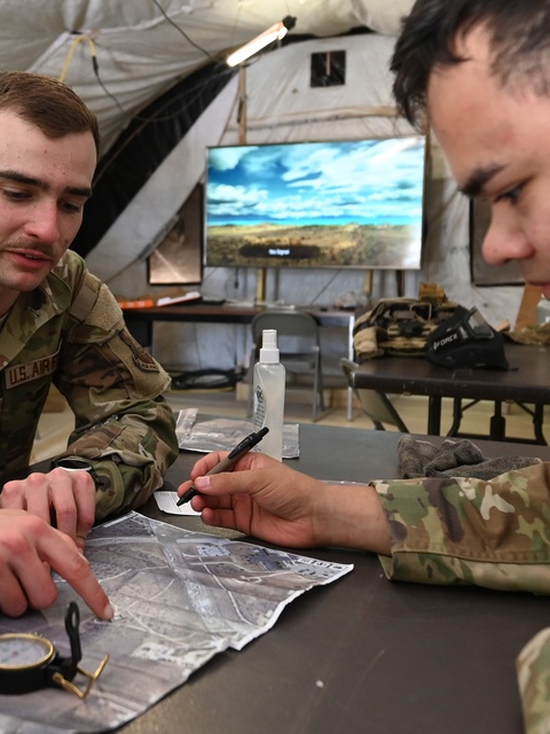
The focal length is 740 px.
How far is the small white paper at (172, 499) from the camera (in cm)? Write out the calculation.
Edges: (154, 492), (200, 515)
Physical size ~ 7.5 cm
Size in the image = sqrt((200 - 154)**2 + (515 - 492)**2) = 51 px
Depth = focal length * physical size / size in the image = 740 * 7.5 / 51 = 108.8 cm
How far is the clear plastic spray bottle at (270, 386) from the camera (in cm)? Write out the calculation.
Edges: (270, 329), (270, 457)
Physical size ~ 20.1 cm
Size in the image = 457 - 329 = 128 px
Depth = focal length * physical size / size in the image = 740 * 20.1 / 128 = 116.2 cm
